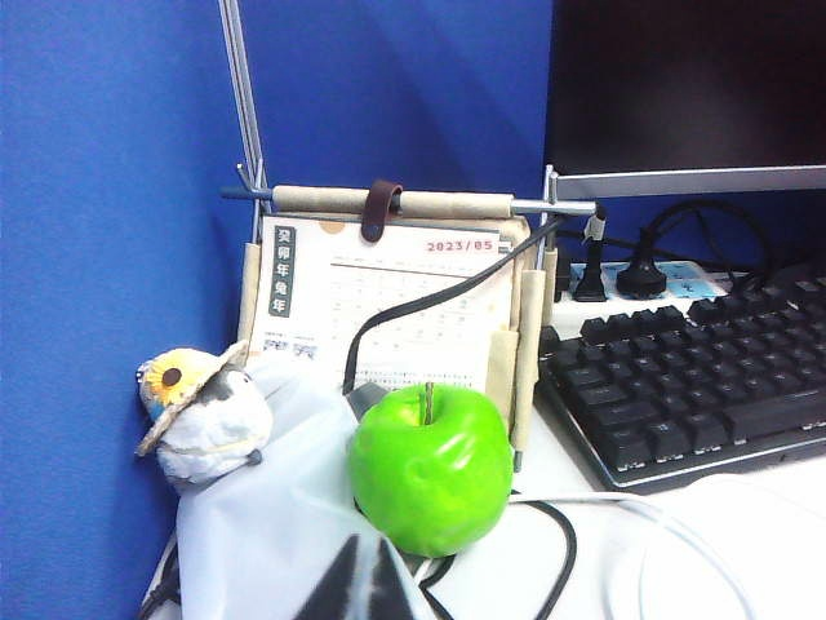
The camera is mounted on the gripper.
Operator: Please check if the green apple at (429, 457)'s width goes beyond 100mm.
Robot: No
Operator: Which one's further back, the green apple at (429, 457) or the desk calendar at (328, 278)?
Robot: The desk calendar
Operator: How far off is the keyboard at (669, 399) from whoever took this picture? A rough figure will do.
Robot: 347mm
